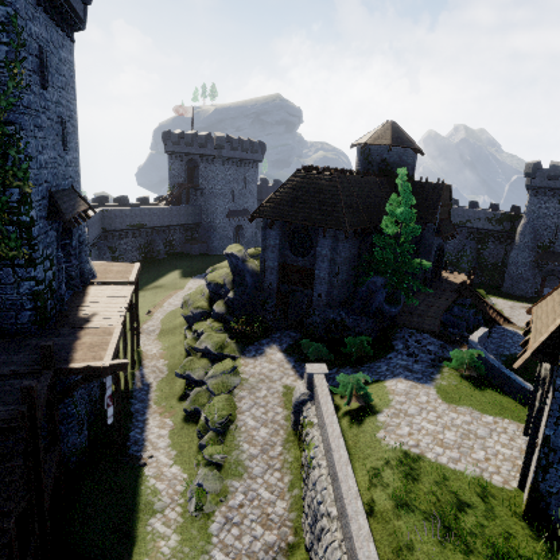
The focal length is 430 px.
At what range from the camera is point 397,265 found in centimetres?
2768

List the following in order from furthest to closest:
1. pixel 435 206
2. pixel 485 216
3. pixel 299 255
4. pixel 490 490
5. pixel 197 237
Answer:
pixel 197 237 → pixel 485 216 → pixel 435 206 → pixel 299 255 → pixel 490 490

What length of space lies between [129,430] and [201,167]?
49.4m

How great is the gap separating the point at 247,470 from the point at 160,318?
2179cm

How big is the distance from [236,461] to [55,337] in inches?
360

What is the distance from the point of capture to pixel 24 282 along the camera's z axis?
62.0 ft

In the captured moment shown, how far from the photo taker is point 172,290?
4822cm

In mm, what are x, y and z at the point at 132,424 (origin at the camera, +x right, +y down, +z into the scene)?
(-7467, 7505, 23439)

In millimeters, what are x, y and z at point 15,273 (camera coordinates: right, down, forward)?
(-10421, -241, 18773)

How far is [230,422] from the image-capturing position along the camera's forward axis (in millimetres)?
21252

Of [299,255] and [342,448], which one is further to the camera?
[299,255]

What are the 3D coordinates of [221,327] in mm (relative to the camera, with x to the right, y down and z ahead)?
(-3651, 3123, 28875)

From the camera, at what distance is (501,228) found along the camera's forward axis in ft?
186

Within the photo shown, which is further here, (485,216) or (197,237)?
(197,237)

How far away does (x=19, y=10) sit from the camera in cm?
1698

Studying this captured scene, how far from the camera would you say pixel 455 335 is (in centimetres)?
2661

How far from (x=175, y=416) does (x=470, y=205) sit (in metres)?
54.8

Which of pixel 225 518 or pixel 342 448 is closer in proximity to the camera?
pixel 342 448

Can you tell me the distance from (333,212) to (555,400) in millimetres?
18056

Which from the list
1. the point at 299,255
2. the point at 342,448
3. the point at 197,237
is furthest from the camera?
the point at 197,237

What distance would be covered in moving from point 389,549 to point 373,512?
4.67 feet

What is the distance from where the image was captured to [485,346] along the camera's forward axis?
81.8ft

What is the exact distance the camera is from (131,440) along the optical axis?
22.1 metres
